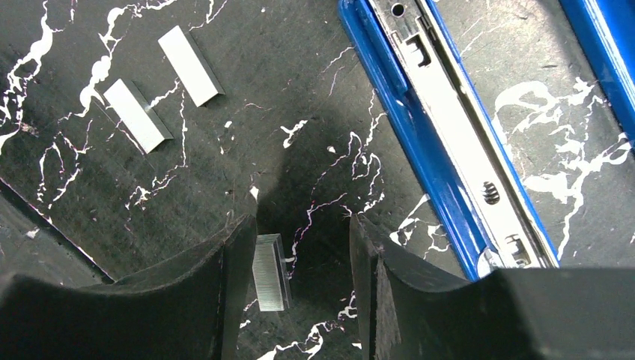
ok so the spot at pixel [49, 338] and the spot at pixel [166, 81], which one is further away from the camera in this shot the spot at pixel [166, 81]
What's the range from the camera to the table at [314, 90] in centimeters? about 14 centimetres
From where this photo was taken, how far away is the spot at pixel [380, 172] in centimeters? about 15 centimetres
Give me the range from the camera to the spot at pixel [558, 114]. Answer in centimeters. about 13 centimetres
